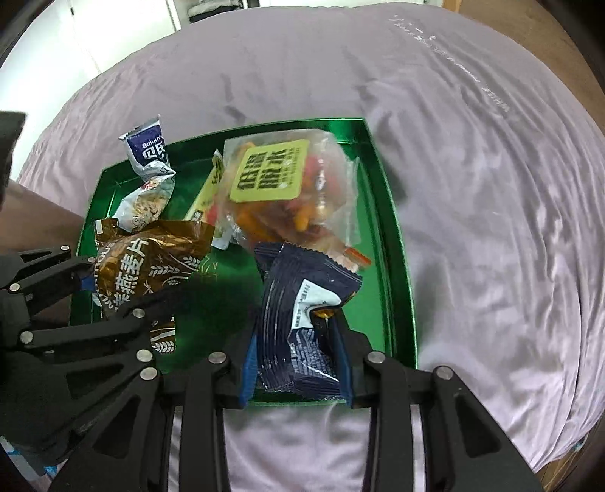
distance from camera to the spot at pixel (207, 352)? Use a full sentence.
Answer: The depth at the spot at pixel (207, 352) is 0.148 m.
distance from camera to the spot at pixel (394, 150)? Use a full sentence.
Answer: The depth at the spot at pixel (394, 150) is 0.171 m.
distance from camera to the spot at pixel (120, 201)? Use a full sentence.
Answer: The depth at the spot at pixel (120, 201) is 0.203 m.
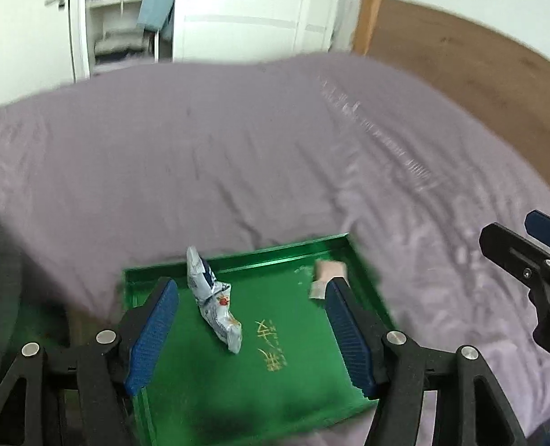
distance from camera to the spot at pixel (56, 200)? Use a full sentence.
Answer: The depth at the spot at pixel (56, 200) is 0.361 m.
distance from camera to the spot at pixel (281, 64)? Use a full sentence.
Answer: The depth at the spot at pixel (281, 64) is 1.001 m.
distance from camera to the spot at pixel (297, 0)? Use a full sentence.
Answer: The depth at the spot at pixel (297, 0) is 1.112 m.
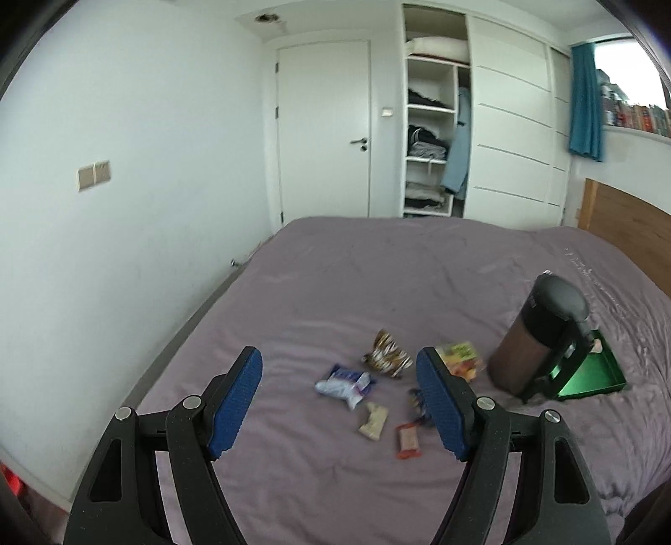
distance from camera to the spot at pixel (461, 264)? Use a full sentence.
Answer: The depth at the spot at pixel (461, 264) is 0.850 m.
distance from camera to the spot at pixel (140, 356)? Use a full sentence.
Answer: The depth at the spot at pixel (140, 356) is 0.906 m.
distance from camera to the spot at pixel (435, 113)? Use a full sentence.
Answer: The depth at the spot at pixel (435, 113) is 1.400 m.
